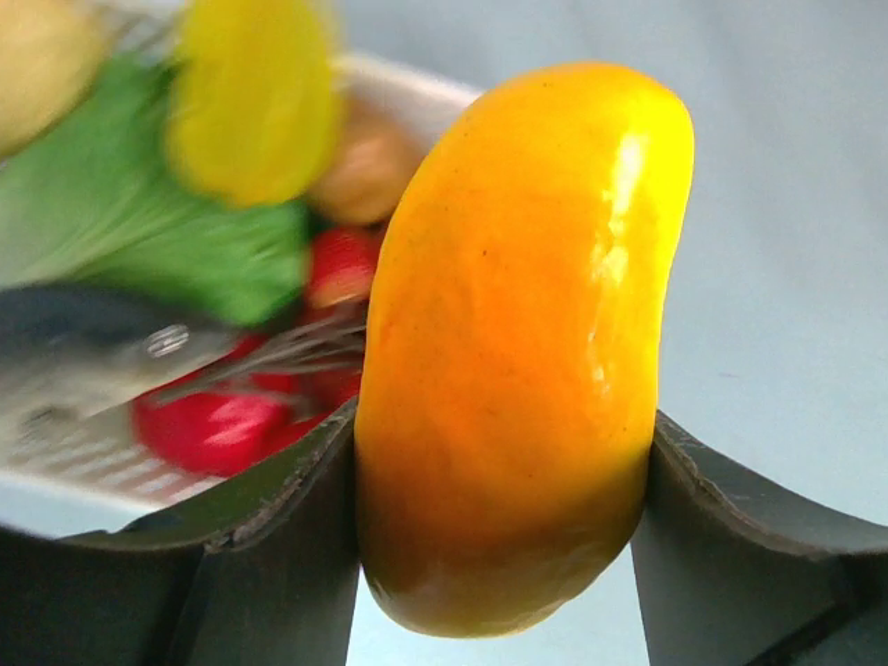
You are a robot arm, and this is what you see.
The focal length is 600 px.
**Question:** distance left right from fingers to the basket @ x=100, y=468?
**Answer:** left: 17.5 cm

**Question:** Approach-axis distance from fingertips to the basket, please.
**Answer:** 3.9 cm

